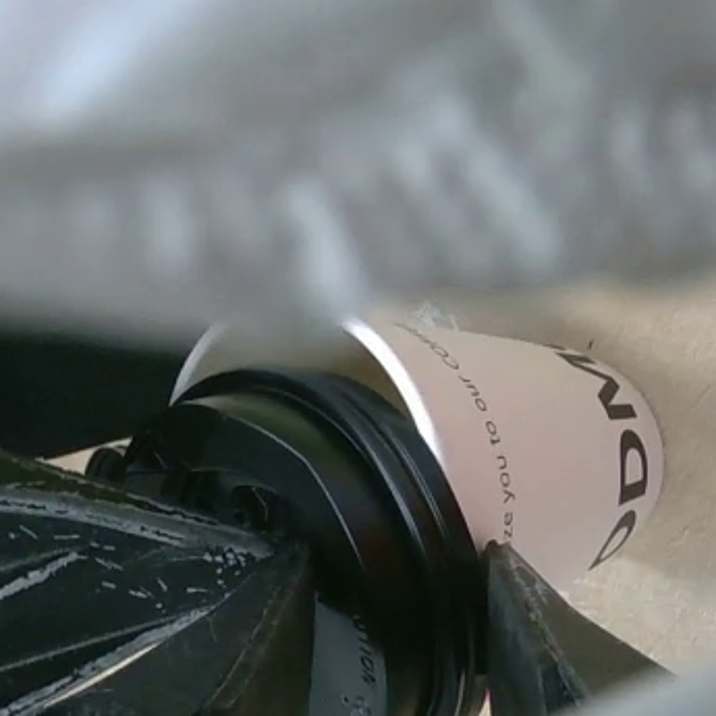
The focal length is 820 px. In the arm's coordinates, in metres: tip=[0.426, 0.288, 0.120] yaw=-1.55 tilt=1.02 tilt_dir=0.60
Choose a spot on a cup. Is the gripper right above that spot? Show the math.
Cup: at (551, 441)
Where the gripper would land: (625, 511)
Error right in the picture ≈ 0.008 m, ignoring height (the point only appears left of the landing spot because of the viewpoint)
Error up in the picture ≈ 0.021 m
Picture right, in the arm's axes = (cos(yaw), sin(yaw)) = (cos(-1.55), sin(-1.55)) = (0.021, -1.000)
Picture up, in the arm's axes = (-sin(yaw), cos(yaw)) = (1.000, 0.021)
Move = error right * picture right + error up * picture up = 0.008 * (0.021, -1.000) + 0.021 * (1.000, 0.021) = (0.021, -0.008) m
Goal = tip + move = (0.426, 0.288) + (0.021, -0.008) = (0.447, 0.280) m
Distance to move = sqrt(0.021^2 + (-0.008)^2) = 0.022 m
Lined up (within 0.02 m)? 0.022 >= 0.02, so no
